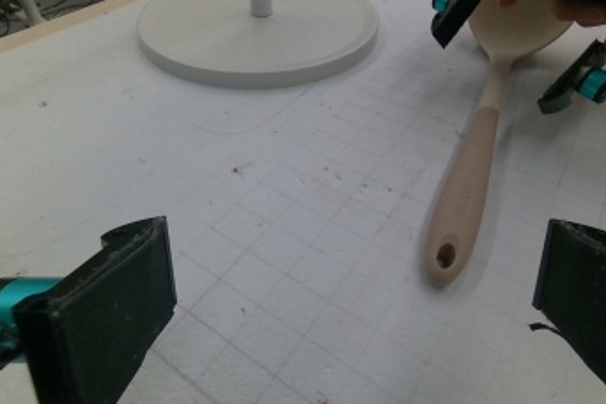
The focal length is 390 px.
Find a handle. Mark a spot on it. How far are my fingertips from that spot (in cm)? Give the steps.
Where the fingertips would meet: at (348, 238), depth ≈ 11.4 cm
Handle: at (459, 206), depth ≈ 19.2 cm
Ahead = object depth - fingertip depth = 19.2 - 11.4 = 7.8 cm
Right of the fingertips ≈ 6.3 cm
Down from the fingertips ≈ -1.1 cm
Distance = √(ahead² + right² + down²) = √(7.8² + 6.3² + (-1.1)²) = 10.1 cm
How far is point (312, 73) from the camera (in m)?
0.287
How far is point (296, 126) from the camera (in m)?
0.255
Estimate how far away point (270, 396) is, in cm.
14.6
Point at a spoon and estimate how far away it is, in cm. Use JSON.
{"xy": [512, 31], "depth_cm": 31.1}
